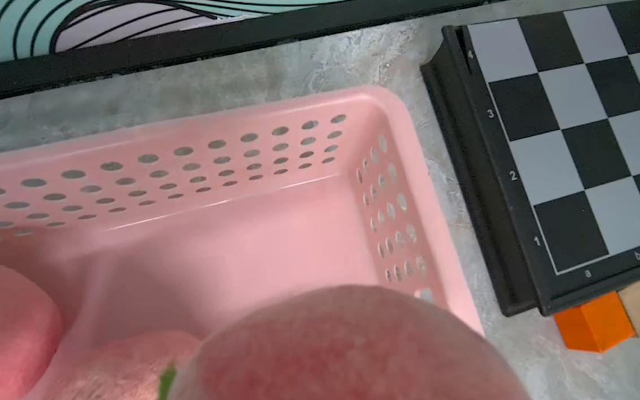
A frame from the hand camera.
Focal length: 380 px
Looking at the spot at x=563, y=170 and the spot at x=108, y=44, the camera sits closer to the spot at x=563, y=170.
The photo places the spot at x=596, y=32 at a depth of 259 mm.
Measured from the camera, the spot at x=92, y=207 is 209 mm away.
From the viewpoint of this photo, the spot at x=529, y=156 is 229 mm away.
The estimated depth of the spot at x=307, y=209 from the camera is 254 mm.
The z-distance from the camera to the spot at x=207, y=228 is 245 mm.
